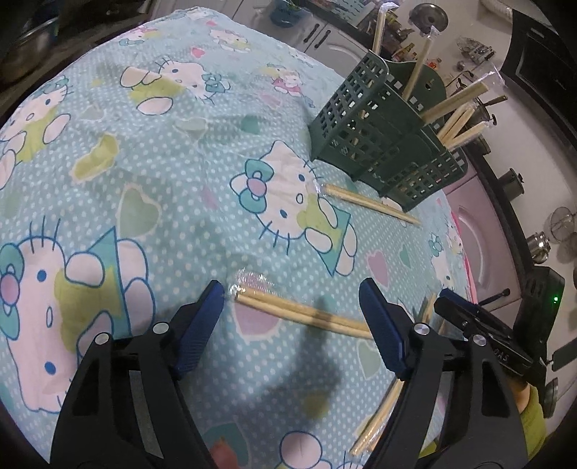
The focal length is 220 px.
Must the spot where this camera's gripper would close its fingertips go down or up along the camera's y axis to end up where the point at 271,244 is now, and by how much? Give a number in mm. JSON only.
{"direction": "up", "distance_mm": 25}

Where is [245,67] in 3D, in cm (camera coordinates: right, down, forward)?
(-5.9, -22.4, 24.3)

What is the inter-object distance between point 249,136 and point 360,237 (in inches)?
5.25

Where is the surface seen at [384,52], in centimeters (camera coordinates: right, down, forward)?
(66.5, -122.1, 105.6)

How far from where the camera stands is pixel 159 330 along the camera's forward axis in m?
0.069

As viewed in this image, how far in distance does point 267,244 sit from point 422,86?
10.01 inches

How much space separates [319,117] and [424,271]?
22.8 centimetres

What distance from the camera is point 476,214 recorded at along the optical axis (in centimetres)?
47.1

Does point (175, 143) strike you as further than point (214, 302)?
Yes

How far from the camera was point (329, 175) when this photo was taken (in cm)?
21.4

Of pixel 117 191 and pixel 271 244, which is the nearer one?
pixel 117 191

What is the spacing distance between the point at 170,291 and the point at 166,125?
11.9 centimetres

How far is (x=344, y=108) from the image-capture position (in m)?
0.181

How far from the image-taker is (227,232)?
12.8 centimetres

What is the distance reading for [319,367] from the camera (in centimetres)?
11.8

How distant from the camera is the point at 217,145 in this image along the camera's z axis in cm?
15.4

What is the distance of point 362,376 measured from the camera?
0.422 ft

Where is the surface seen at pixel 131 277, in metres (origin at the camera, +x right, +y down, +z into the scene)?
(-0.077, 0.024, 0.087)

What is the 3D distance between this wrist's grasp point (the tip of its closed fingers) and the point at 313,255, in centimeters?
3.6

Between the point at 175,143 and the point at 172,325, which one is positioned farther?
the point at 175,143

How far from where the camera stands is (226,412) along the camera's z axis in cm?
7.9

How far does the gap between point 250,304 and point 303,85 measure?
0.336 m

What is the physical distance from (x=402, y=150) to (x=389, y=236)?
0.094 meters

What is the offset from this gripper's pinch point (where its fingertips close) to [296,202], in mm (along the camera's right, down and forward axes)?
(7, -55, 40)

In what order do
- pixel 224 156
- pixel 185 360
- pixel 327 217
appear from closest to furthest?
pixel 185 360 → pixel 224 156 → pixel 327 217

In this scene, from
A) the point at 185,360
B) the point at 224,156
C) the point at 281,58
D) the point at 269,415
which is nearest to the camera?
the point at 185,360

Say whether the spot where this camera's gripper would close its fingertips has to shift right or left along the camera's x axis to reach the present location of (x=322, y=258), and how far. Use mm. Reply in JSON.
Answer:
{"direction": "right", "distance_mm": 25}
